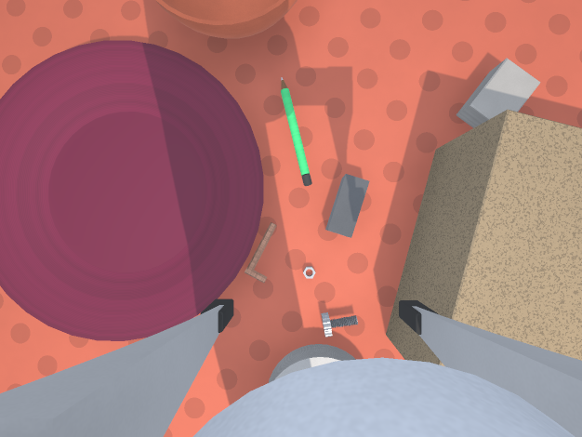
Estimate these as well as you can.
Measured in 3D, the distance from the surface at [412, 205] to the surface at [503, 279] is 100 mm.
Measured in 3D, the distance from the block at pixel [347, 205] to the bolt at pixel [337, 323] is 99 mm.
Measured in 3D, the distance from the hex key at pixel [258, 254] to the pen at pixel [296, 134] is 110 mm.
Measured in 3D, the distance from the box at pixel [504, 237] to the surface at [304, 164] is 150 mm.
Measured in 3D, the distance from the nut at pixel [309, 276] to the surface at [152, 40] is 261 mm.
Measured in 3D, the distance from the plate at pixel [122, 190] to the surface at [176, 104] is 91 mm.
